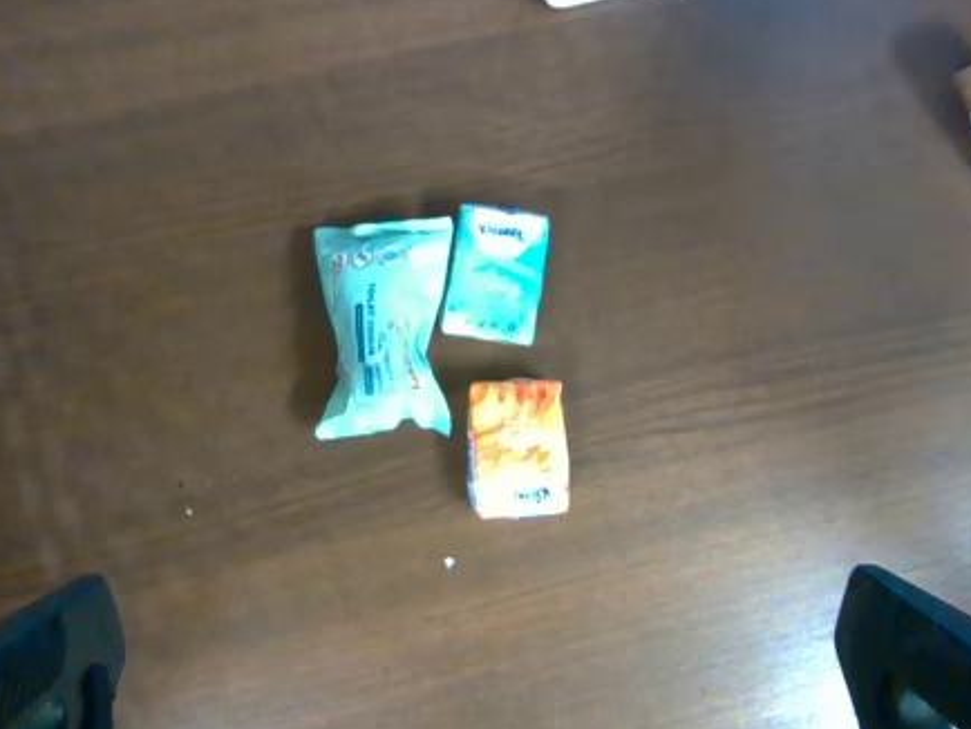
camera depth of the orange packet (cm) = 40.7
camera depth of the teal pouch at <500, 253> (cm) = 41.1
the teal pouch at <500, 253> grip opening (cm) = 5.0
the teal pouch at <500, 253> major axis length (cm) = 7.3
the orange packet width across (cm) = 5.6
